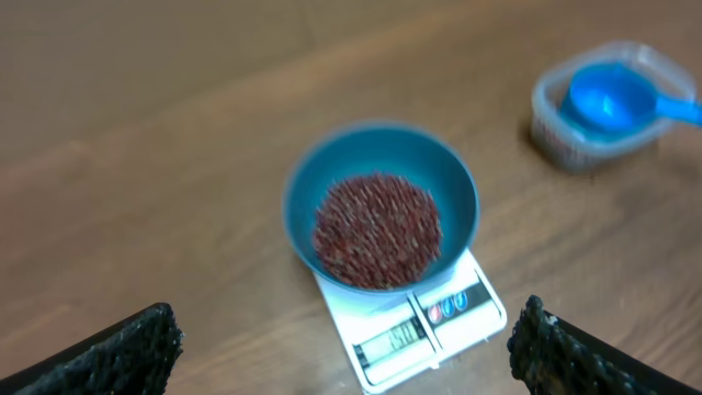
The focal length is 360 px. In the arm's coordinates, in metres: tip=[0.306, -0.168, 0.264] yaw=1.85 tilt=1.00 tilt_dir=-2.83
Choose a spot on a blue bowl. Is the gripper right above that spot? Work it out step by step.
Blue bowl: at (388, 148)
Going straight down, the gripper lands at: (366, 386)
Gap right in the image ≈ 0.028 m
Gap up in the image ≈ 0.213 m
Image right, in the arm's axes = (cos(yaw), sin(yaw)) = (cos(1.85), sin(1.85)) = (-0.276, 0.961)
Image up, in the arm's axes = (-sin(yaw), cos(yaw)) = (-0.961, -0.276)
Move = gap right × image right + gap up × image up = 0.028 × (-0.276, 0.961) + 0.213 × (-0.961, -0.276) = (-0.212, -0.032) m
Target = tip + move = (0.306, -0.168) + (-0.212, -0.032) = (0.094, -0.200) m
Distance to move = √((-0.212)² + (-0.032)²) = 0.214 m
Lined up (within 0.02 m)? 0.214 ≥ 0.02, so no
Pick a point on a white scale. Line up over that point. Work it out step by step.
White scale: at (408, 329)
Going straight down, the gripper lands at: (366, 386)
Gap right in the image ≈ 0.040 m
Gap up in the image ≈ 0.047 m
Image right, in the arm's axes = (cos(yaw), sin(yaw)) = (cos(1.85), sin(1.85)) = (-0.276, 0.961)
Image up, in the arm's axes = (-sin(yaw), cos(yaw)) = (-0.961, -0.276)
Move = gap right × image right + gap up × image up = 0.040 × (-0.276, 0.961) + 0.047 × (-0.961, -0.276) = (-0.056, 0.025) m
Target = tip + move = (0.306, -0.168) + (-0.056, 0.025) = (0.250, -0.143) m
Distance to move = √((-0.056)² + 0.025²) = 0.061 m
Already lined up (within 0.02 m)? 0.061 ≥ 0.02, so no
